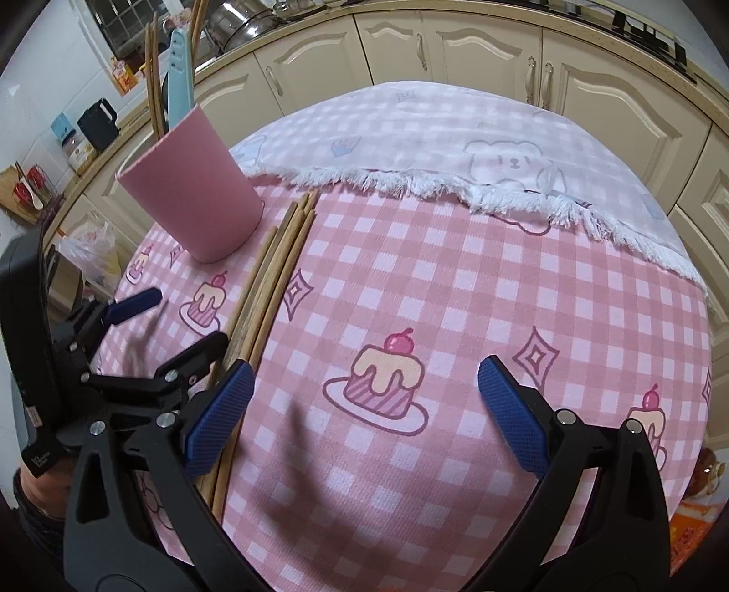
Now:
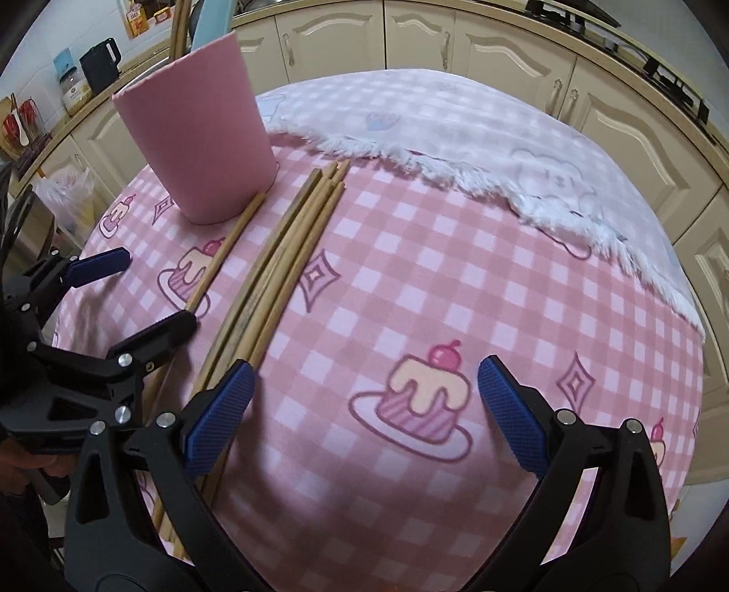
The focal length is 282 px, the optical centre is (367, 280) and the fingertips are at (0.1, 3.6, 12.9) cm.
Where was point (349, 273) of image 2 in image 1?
[319, 284]
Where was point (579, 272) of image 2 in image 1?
[536, 247]
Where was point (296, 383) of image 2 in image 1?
[284, 377]
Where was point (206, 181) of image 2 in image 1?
[204, 228]
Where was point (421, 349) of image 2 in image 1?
[378, 339]
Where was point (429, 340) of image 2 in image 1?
[386, 331]
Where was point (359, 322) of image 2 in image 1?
[328, 323]
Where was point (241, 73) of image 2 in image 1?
[214, 140]
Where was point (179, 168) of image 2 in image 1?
[180, 223]
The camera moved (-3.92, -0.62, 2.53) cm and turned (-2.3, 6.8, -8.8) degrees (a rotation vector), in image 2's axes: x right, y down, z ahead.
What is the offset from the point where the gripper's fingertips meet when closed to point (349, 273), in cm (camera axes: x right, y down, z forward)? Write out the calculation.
In image 1: (319, 284)
Lens distortion: small
Corrected for the turn = (319, 284) rotated by (2.3, -6.8, 8.8) degrees = (285, 262)
Parallax in x = 285 - 349 = -64 px
Pixels from centre = 285 - 367 = -82 px
Depth = (focal length · move right - pixels from centre · move ahead) / parallax = (282 · (-3.92) - (-82) · 2.53) / (-64) = (-1105.44 - (-207.46)) / (-64) = -897.98 / (-64) = 14.0 cm
Right of the camera = (x - centre x) · depth / focal length = (349 - 367) · 14.0 / 282 = -0.9 cm
Down from the camera = (y - centre y) · depth / focal length = (273 - 280) · 14.0 / 282 = -0.3 cm
From the fingertips = (right, down, depth) - fingertips = (-0.9, -0.3, 14.0) - (0.1, 3.6, 12.9) = (-1.0, -3.9, 1.1) cm
Between the fingers? no
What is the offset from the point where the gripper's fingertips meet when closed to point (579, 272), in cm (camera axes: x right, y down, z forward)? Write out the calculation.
In image 1: (536, 247)
Lens distortion: too large to triangulate
Estimated depth ≈ 13.0 cm
Right of the camera ≈ 12.4 cm
Down from the camera ≈ -0.5 cm
From the fingertips = (right, down, depth) - fingertips = (12.4, -0.5, 13.0) - (0.1, 3.6, 12.9) = (12.3, -4.1, 0.1) cm
Between the fingers? no
